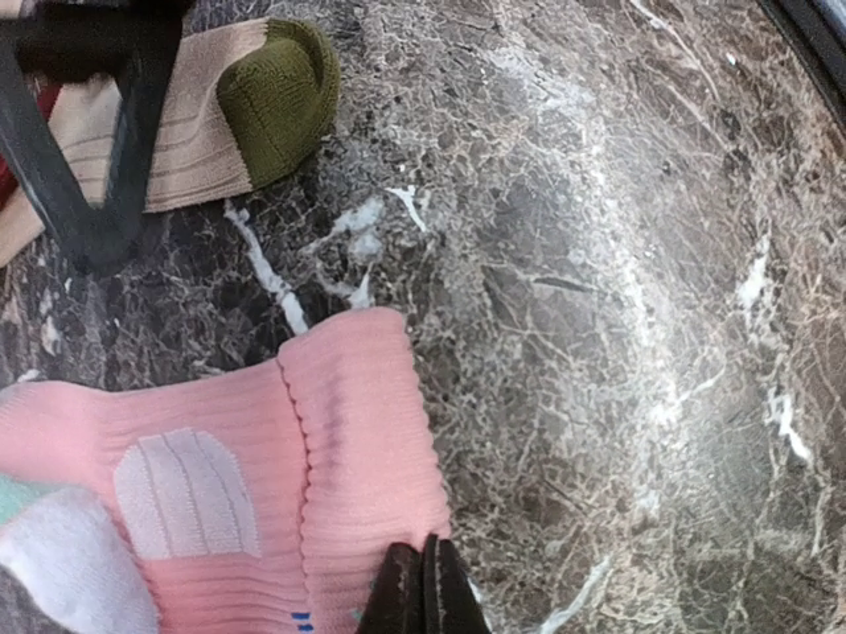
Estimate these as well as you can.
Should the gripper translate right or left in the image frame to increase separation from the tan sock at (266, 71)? right
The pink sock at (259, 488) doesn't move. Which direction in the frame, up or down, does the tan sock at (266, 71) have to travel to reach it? down
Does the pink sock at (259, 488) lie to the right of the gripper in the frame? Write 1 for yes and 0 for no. 0
